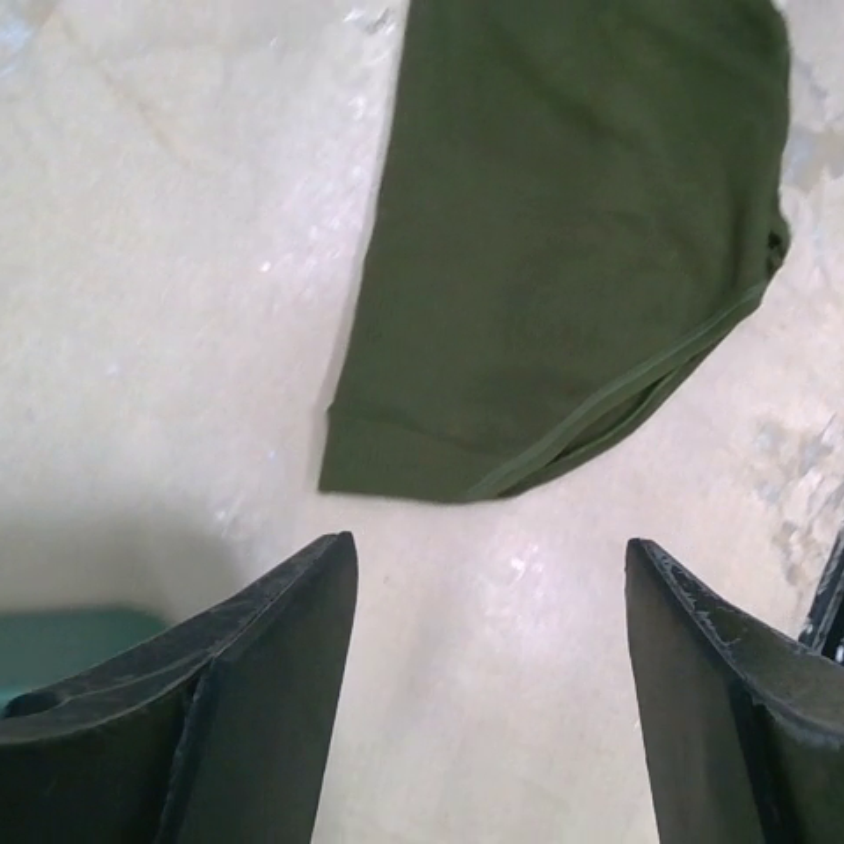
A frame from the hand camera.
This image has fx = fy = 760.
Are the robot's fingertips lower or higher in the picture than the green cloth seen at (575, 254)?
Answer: lower
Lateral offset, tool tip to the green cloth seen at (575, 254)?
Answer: right by 2.5 centimeters
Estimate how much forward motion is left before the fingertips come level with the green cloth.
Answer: approx. 15.6 centimeters
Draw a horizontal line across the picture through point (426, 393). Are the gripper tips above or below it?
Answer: below
